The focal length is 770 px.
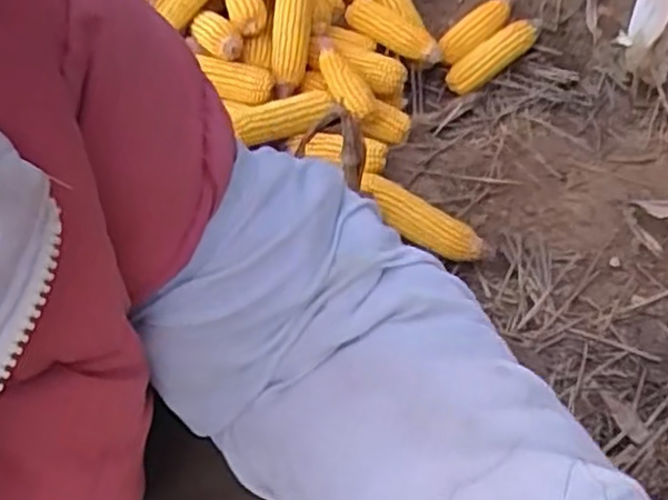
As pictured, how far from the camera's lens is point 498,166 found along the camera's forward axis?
1125mm

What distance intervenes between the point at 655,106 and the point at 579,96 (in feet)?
0.362

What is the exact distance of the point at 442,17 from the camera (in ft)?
4.084

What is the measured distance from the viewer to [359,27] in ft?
3.851

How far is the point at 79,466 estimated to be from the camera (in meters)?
0.269

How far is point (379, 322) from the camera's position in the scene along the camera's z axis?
1.148 feet

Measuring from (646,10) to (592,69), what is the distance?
0.133m

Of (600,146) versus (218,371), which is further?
(600,146)

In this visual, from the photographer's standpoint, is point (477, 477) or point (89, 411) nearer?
point (89, 411)

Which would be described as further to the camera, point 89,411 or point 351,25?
point 351,25

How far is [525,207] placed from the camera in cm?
109.2

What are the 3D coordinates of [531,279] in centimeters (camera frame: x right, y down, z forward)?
(26.4, 3.9, 103.6)

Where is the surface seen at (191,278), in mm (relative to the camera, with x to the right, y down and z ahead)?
(-57, 11, 309)

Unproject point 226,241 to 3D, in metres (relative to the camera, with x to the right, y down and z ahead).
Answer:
(-0.044, -0.003, 0.310)

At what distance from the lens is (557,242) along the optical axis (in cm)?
108.1

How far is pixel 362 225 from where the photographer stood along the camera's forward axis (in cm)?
37.0

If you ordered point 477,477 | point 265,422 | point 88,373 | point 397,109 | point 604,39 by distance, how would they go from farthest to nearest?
1. point 604,39
2. point 397,109
3. point 265,422
4. point 477,477
5. point 88,373

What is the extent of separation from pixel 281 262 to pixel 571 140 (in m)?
0.908

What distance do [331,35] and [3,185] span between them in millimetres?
1024

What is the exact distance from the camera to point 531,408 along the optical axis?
0.326 meters

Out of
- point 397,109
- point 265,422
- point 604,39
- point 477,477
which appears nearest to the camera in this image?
point 477,477

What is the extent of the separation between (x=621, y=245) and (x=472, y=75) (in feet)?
1.125

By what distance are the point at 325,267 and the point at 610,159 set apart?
90.9cm
